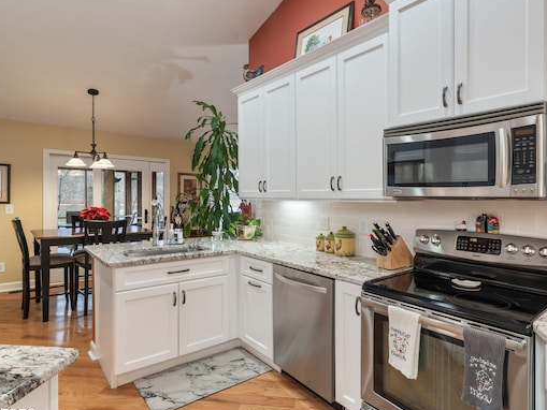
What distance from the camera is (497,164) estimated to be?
5.03ft

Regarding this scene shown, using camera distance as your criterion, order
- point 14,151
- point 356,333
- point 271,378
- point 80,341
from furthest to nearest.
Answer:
point 14,151 → point 80,341 → point 271,378 → point 356,333

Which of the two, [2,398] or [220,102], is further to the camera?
[220,102]

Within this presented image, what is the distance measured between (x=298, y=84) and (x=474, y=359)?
7.11ft

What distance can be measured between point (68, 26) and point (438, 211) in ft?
12.2

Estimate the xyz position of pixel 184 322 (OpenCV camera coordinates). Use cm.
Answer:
(-68, 90, 267)

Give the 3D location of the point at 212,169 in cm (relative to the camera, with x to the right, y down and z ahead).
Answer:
(-64, -38, 363)

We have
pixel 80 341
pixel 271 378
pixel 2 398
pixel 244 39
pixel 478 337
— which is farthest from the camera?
pixel 244 39

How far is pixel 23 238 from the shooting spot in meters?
3.96

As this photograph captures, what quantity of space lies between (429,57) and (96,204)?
213 inches

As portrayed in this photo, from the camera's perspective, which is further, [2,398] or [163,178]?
[163,178]

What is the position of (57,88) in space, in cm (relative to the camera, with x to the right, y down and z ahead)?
(-269, -146, 439)

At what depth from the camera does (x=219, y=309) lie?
2872 millimetres

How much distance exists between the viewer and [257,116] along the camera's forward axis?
10.4 feet

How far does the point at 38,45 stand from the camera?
362cm

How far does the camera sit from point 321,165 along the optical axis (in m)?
2.52

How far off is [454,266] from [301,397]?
1.33 metres

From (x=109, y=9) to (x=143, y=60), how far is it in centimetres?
83

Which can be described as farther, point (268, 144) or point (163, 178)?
point (163, 178)

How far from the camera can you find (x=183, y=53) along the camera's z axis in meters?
4.03

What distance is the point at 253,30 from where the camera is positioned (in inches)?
149

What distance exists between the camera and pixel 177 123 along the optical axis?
5785 millimetres

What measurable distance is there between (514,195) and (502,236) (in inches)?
14.8
